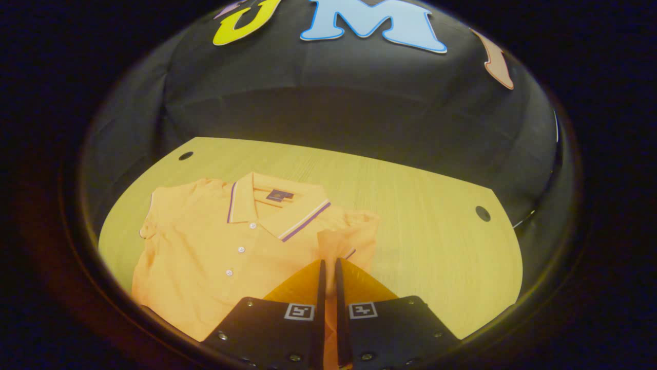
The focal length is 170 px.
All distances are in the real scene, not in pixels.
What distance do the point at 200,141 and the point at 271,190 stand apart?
47.0 centimetres

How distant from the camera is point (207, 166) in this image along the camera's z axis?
33.9cm

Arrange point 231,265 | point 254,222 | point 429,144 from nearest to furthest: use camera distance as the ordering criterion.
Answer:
point 231,265, point 254,222, point 429,144

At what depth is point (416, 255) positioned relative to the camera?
7.99 inches

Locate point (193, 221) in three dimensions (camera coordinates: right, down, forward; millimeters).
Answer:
(-232, 63, 202)

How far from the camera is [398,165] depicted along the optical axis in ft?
1.296

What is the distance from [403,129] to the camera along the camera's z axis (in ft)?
1.142

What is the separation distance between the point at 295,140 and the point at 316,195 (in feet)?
0.762

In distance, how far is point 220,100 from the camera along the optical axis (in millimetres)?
370

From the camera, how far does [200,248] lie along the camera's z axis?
175 millimetres

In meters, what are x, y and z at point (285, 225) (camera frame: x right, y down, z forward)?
(-0.065, 0.060, 0.228)

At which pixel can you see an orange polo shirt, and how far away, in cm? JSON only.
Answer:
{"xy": [215, 257], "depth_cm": 17.2}

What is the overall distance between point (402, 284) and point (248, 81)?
24.04 inches

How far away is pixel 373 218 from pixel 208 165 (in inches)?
16.52

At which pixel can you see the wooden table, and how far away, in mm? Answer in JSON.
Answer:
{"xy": [436, 231], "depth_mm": 237}

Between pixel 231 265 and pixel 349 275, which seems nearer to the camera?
pixel 349 275

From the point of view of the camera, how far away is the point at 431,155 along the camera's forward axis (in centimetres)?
37.1

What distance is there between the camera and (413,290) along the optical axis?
0.519ft

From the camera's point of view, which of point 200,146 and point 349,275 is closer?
point 349,275
